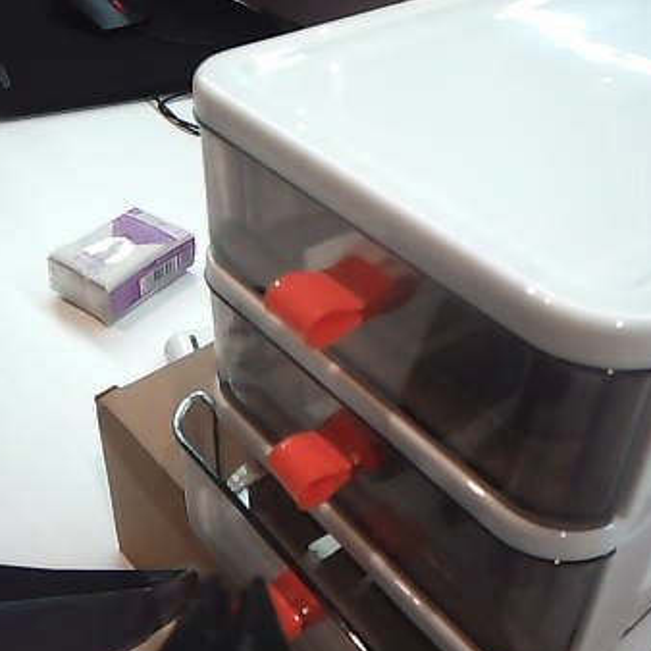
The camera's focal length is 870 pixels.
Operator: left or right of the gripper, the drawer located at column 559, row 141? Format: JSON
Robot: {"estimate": "right"}
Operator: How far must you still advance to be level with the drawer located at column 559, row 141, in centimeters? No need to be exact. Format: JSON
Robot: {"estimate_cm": 11}
